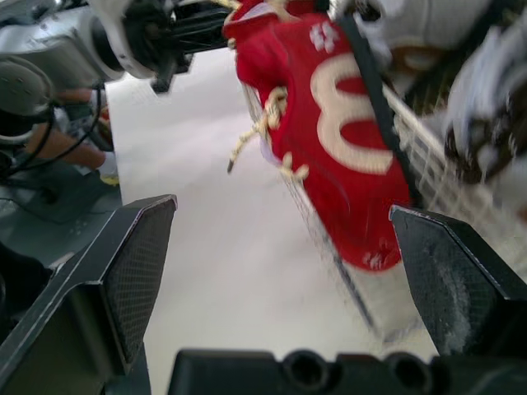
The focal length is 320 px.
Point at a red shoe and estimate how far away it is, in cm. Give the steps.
Pixel: (326, 139)
Opposite edges: (274, 24), (377, 270)
Apparent size = sqrt((377 - 274)**2 + (270 - 24)**2) = 267 px
Real size ~ 14.4 cm
Distance from the camera = focal length * real size / apparent size = 320 * 14.4 / 267 = 17.3 cm
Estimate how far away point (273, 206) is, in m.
0.32
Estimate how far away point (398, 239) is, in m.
0.10
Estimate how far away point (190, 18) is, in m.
0.24
